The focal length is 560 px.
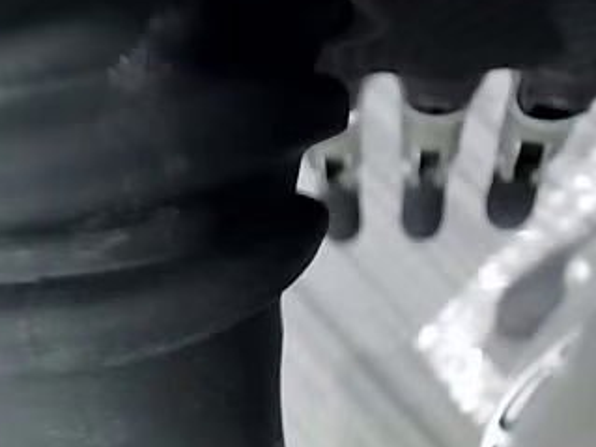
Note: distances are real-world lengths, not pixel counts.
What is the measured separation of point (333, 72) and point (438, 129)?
5.8 centimetres

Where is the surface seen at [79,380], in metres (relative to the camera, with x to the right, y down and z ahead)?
(-0.025, 0.018, 0.066)

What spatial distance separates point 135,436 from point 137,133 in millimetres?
38

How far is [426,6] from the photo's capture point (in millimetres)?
82

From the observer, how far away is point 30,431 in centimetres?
6.9

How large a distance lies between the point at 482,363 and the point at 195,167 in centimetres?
57.9

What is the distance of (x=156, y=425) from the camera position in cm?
7.0

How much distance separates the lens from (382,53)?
9.3 cm

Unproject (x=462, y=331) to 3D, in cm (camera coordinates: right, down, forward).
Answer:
(17.6, 11.5, 58.1)

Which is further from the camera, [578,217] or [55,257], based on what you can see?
[578,217]

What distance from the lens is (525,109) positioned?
4.88 inches

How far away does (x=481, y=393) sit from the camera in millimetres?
577

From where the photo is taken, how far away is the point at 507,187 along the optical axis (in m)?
0.155

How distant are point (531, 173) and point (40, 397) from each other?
0.130 m

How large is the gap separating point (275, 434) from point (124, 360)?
0.106ft

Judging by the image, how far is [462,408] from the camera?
58.0 centimetres

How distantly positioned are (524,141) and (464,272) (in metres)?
0.470

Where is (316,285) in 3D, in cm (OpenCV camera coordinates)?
(2.1, 6.9, 62.6)

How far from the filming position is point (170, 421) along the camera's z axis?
71mm

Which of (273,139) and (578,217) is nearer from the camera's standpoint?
(273,139)
